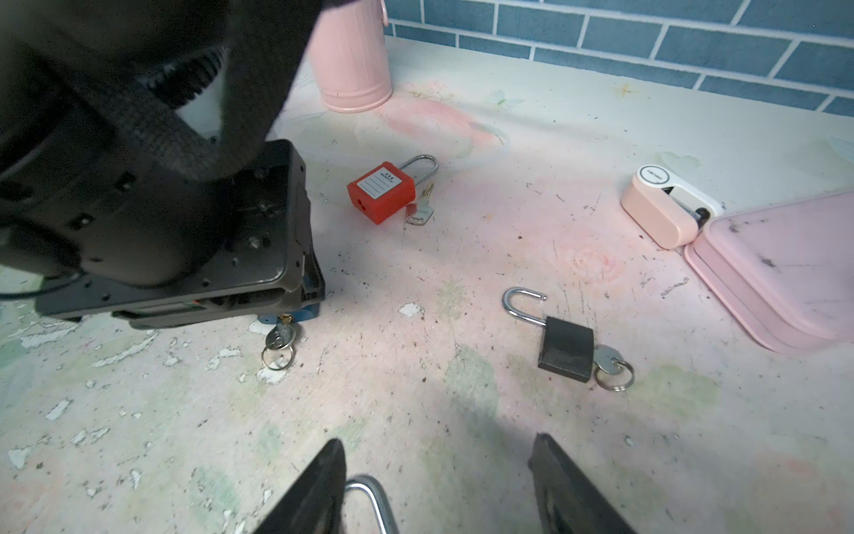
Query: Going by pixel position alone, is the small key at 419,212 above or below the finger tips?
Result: above
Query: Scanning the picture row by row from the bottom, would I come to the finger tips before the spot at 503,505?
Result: no
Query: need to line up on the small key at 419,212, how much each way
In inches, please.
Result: left: 0.4 in; up: 0.7 in
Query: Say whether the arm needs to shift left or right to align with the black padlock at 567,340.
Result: right
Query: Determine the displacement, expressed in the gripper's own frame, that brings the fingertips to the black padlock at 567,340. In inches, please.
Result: right: 3.3 in; down: 1.0 in; forward: 3.4 in
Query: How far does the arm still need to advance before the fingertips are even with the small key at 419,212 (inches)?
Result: roughly 7.8 in
